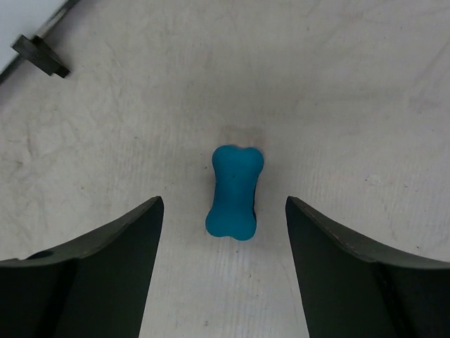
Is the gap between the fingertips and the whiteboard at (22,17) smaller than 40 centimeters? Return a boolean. True
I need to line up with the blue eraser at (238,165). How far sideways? Right by 1.0 centimeters
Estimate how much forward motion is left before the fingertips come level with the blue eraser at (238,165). 5.3 centimeters
